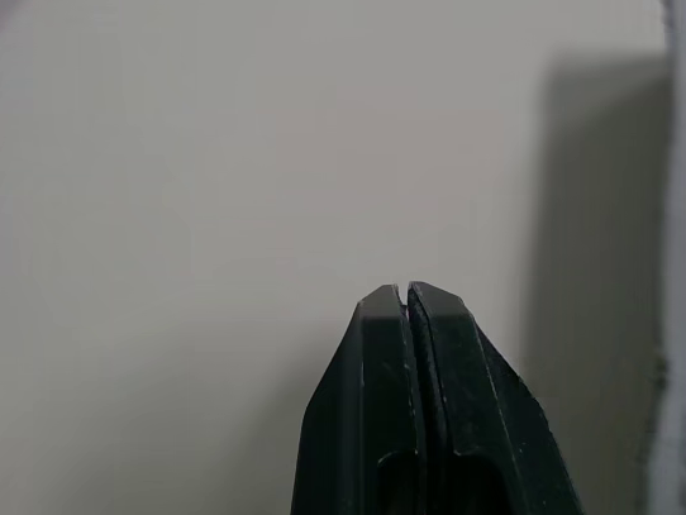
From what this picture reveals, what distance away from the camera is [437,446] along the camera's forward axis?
0.196ft

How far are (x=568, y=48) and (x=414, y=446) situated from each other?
0.16 m

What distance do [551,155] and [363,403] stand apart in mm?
119

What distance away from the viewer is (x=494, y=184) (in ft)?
0.50

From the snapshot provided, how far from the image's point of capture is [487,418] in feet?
0.20

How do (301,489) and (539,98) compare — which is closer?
(301,489)

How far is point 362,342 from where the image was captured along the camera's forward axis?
0.07 meters

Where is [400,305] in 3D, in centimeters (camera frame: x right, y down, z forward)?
(1.0, 0.8, 8.4)

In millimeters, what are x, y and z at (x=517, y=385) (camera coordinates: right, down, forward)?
(23, 17, 66)

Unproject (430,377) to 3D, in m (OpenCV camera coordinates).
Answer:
(0.012, 0.016, 0.066)

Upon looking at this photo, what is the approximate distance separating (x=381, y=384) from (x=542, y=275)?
85mm

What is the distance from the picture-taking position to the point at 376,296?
8.5 cm

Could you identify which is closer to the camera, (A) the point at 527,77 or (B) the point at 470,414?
(B) the point at 470,414

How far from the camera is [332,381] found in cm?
6.9

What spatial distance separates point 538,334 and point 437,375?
7.0cm

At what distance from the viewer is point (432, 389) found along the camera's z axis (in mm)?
65

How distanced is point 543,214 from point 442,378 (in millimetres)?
94

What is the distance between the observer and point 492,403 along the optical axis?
6.2 centimetres

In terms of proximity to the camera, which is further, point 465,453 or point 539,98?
point 539,98

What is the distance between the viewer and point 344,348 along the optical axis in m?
0.07
